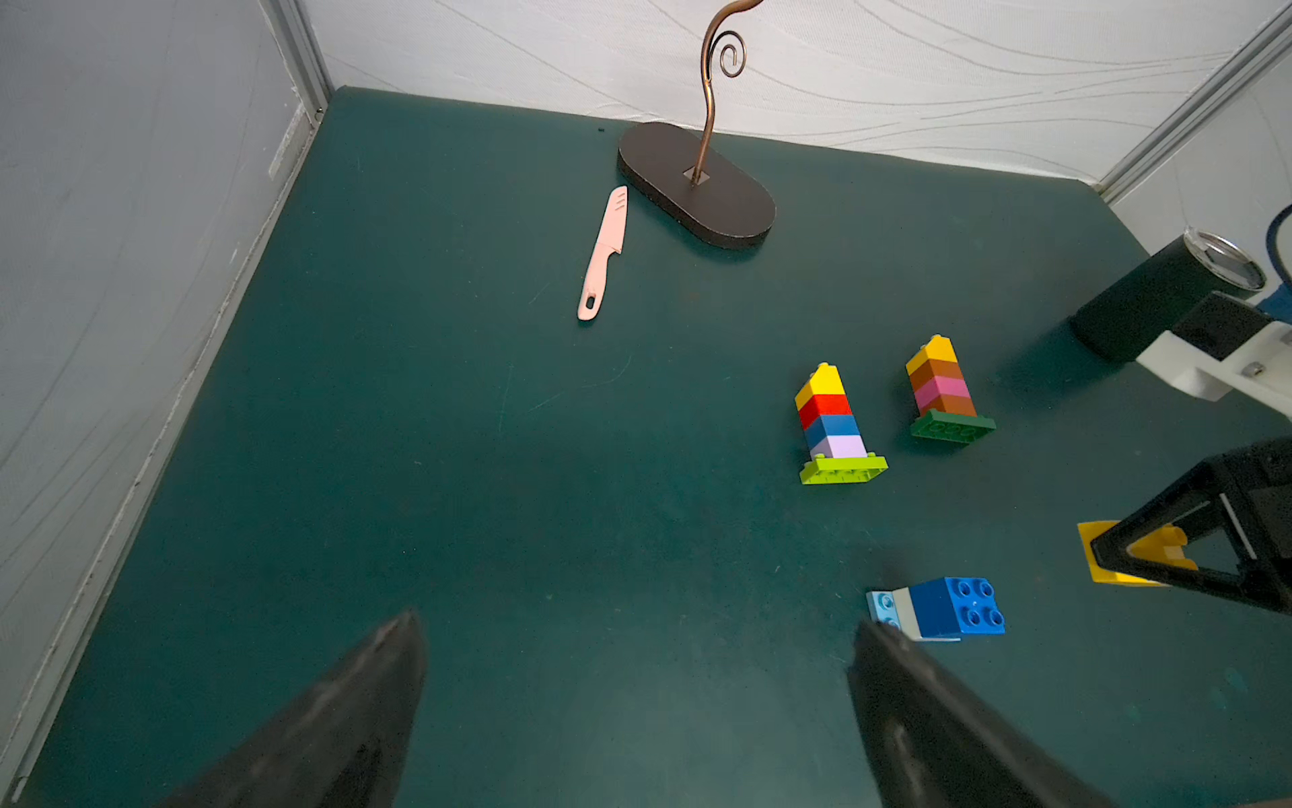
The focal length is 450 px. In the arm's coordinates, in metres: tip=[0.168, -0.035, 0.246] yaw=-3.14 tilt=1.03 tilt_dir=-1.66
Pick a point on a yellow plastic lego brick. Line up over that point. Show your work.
Yellow plastic lego brick: pixel (823, 385)
Where the gripper would land: (585, 676)
Error right in the image: about 0.198 m
Error up in the image: about 0.211 m
Image right, in the arm's axes = (cos(yaw), sin(yaw)) = (cos(-3.14), sin(-3.14)) = (-1.000, -0.002)
Image up, in the arm's axes = (-sin(yaw), cos(yaw)) = (0.002, -1.000)
Move = error right * image right + error up * image up = 0.198 * (-1.000, -0.002) + 0.211 * (0.002, -1.000) = (-0.198, -0.211) m
Target = tip + move = (0.168, -0.035) + (-0.198, -0.211) = (-0.030, -0.246) m
Length of the move = sqrt((-0.198)^2 + (-0.211)^2) = 0.289 m
Lined up before moving (within 0.02 m)? 0.289 >= 0.02, so no
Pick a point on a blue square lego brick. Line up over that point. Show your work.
Blue square lego brick: pixel (953, 604)
Where the gripper would land: (585, 676)
Error right in the image: about 0.234 m
Error up in the image: about 0.037 m
Image right, in the arm's axes = (cos(yaw), sin(yaw)) = (cos(-3.14), sin(-3.14)) = (-1.000, -0.002)
Image up, in the arm's axes = (-sin(yaw), cos(yaw)) = (0.002, -1.000)
Move = error right * image right + error up * image up = 0.234 * (-1.000, -0.002) + 0.037 * (0.002, -1.000) = (-0.234, -0.037) m
Target = tip + move = (0.168, -0.035) + (-0.234, -0.037) = (-0.066, -0.072) m
Length of the move = sqrt((-0.234)^2 + (-0.037)^2) = 0.237 m
Lined up before moving (within 0.02 m)? 0.237 >= 0.02, so no
